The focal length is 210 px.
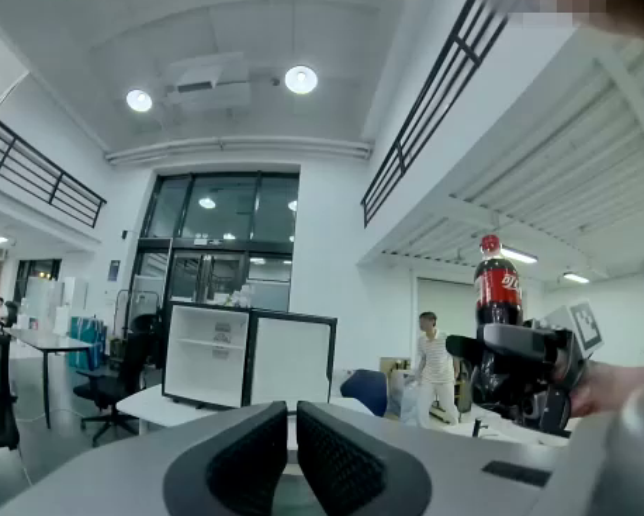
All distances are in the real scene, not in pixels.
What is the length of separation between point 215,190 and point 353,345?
4576 mm

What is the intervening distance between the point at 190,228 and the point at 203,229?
0.33 meters

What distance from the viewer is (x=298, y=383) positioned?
0.84 metres

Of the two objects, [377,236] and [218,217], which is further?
[218,217]

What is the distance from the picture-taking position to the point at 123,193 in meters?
3.92

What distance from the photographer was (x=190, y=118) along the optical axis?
397.9 centimetres

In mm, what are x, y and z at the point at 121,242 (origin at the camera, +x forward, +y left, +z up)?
(3587, 4440, 547)

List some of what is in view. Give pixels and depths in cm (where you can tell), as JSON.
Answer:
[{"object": "fridge", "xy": [208, 355], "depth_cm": 98.1}, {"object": "person", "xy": [428, 357]}, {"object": "bottle", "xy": [498, 284]}]

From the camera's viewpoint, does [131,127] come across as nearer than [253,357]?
No

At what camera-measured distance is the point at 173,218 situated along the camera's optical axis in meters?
4.29

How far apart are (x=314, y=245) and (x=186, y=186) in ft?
11.65

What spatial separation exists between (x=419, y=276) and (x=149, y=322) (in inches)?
177.06

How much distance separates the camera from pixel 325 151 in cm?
460.9

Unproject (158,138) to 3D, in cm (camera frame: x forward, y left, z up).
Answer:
(405.5, 379.9, 311.8)

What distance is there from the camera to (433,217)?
2660 mm

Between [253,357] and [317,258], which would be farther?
[317,258]

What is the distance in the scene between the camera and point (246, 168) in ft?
15.35

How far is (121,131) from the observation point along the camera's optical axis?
12.019 feet
